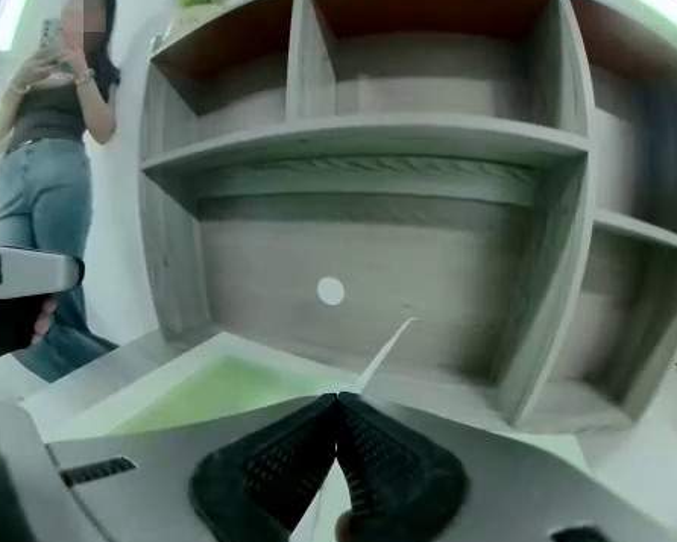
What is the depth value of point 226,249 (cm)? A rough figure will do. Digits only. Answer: 44
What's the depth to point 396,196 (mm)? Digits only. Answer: 322
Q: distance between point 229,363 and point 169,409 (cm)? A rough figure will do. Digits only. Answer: 9
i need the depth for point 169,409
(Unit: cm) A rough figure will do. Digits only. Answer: 19
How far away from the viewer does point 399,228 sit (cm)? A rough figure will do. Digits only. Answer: 33
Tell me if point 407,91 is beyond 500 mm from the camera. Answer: no
